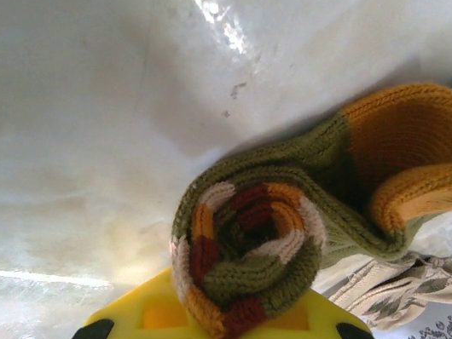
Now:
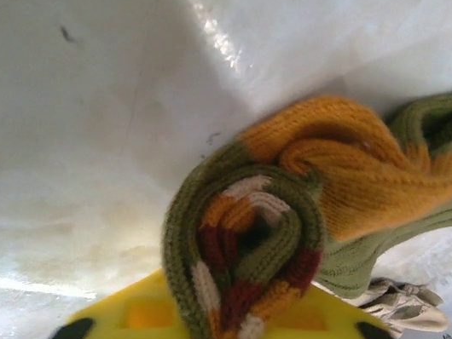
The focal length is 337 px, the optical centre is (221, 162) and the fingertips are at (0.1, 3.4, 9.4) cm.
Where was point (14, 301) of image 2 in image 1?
[30, 287]
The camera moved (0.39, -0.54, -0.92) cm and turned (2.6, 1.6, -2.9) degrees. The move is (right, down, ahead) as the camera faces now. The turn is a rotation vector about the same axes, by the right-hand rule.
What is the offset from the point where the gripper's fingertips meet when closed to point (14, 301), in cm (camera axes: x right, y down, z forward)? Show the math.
In image 1: (30, 287)
Lens distortion: small
Corrected for the turn = (30, 287) rotated by (-2.6, -1.6, 2.9) degrees = (7, 296)
Parallax in x = 7 − 14 = -7 px, too small to triangulate
Estimated depth ≈ 9.6 cm
Right of the camera = (x − centre x) × depth ÷ focal length = (14 − 221) × 9.6 ÷ 337 = -5.9 cm
Down from the camera = (y − centre y) × depth ÷ focal length = (301 − 162) × 9.6 ÷ 337 = 4.0 cm
Offset = (right, down, depth) − fingertips = (-5.9, 4.0, 9.6) − (0.1, 3.4, 9.4) = (-6.0, 0.6, 0.2) cm
Between the fingers? no
